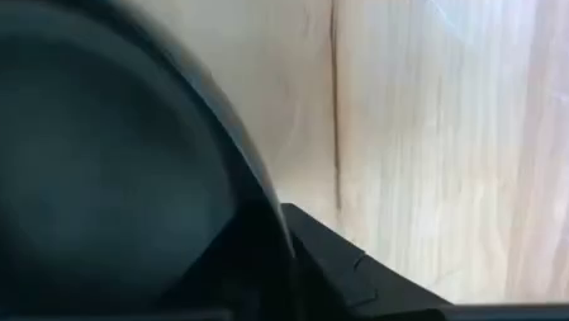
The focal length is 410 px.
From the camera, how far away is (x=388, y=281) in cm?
6.9

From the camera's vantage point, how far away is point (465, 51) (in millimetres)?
106

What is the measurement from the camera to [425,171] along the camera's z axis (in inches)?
4.63

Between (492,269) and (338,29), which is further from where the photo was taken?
(492,269)

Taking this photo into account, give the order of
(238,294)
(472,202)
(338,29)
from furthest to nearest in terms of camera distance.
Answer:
1. (472,202)
2. (338,29)
3. (238,294)

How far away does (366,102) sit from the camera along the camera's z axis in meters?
0.109

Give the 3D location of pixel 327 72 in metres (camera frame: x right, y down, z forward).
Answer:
(0.010, -0.022, 0.104)

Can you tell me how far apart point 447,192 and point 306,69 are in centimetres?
5.4

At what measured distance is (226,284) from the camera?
6.4 cm

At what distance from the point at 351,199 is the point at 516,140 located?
0.045m

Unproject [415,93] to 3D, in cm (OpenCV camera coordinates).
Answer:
(3.3, -1.7, 10.9)

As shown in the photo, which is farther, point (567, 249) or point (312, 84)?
point (567, 249)

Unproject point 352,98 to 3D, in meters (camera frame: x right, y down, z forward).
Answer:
(0.017, -0.016, 0.107)

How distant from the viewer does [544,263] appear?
13.0cm

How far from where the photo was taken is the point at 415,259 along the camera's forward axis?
0.426ft

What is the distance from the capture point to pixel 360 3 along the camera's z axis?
100 millimetres

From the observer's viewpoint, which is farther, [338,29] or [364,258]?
[338,29]

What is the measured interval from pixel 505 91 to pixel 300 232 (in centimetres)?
6.5

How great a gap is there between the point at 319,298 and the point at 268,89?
0.173ft

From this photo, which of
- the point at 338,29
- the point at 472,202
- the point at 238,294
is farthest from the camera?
the point at 472,202

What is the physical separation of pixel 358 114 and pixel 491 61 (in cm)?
3.5

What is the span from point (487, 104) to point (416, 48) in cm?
2.4

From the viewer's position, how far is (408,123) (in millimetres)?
112
